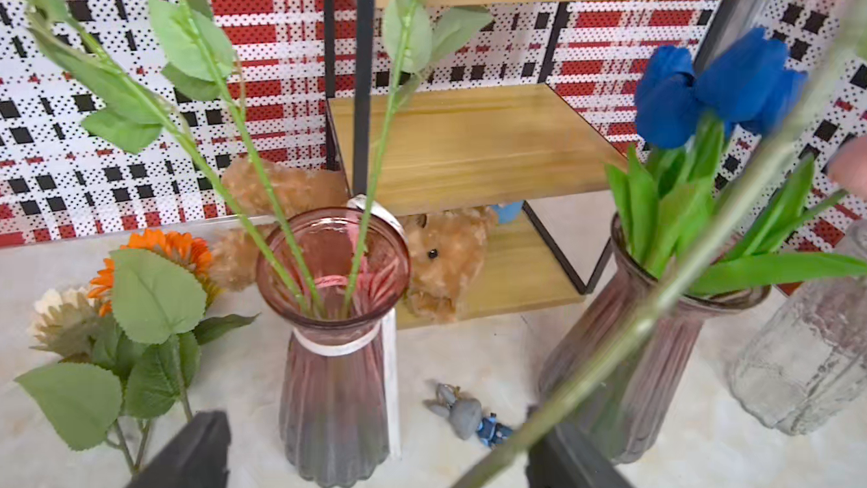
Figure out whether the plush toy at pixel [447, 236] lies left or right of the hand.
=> right
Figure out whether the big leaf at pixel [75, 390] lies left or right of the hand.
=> left
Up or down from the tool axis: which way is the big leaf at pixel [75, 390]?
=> down
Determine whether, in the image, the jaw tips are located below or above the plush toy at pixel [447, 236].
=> below
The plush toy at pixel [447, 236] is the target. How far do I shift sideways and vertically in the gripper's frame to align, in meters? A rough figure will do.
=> 0.08 meters right / 0.17 meters down
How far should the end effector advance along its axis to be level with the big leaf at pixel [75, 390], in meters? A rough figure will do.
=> 0.21 meters
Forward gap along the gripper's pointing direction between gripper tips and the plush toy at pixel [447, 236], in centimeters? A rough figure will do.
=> 33 centimeters
